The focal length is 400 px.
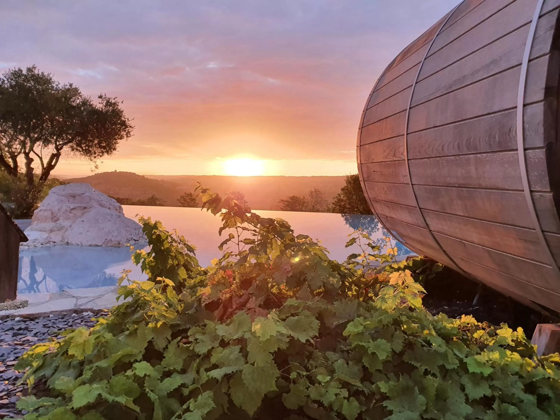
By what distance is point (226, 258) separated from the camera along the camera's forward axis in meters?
2.66

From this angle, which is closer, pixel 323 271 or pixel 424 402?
pixel 424 402

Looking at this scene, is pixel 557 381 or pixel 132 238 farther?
pixel 132 238

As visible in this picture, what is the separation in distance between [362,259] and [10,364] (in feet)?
8.36

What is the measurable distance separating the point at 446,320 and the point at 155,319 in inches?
63.2

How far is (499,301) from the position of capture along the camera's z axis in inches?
148

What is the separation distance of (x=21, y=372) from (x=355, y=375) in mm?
2017

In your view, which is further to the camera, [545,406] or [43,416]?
[545,406]

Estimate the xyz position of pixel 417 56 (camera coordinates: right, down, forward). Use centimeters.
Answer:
(94, -106, 277)

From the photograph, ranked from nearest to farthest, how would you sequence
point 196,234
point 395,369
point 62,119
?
point 395,369, point 196,234, point 62,119

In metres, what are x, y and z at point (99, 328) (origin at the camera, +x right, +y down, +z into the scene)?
(-1.05, 0.69, 2.35)

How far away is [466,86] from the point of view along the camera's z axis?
1978mm

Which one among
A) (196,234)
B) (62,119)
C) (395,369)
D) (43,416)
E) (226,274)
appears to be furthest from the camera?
(62,119)

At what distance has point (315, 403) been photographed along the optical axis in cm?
177

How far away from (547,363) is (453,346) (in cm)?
50

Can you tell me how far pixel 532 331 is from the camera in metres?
3.34

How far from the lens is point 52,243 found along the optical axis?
1135 centimetres

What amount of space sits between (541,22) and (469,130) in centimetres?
50

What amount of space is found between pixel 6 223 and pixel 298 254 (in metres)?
3.89

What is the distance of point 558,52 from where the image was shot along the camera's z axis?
1.52 m

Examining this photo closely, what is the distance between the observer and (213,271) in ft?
9.16

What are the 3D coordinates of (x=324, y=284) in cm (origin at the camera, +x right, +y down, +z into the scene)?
(25, 41, 225)

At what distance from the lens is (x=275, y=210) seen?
1639 centimetres
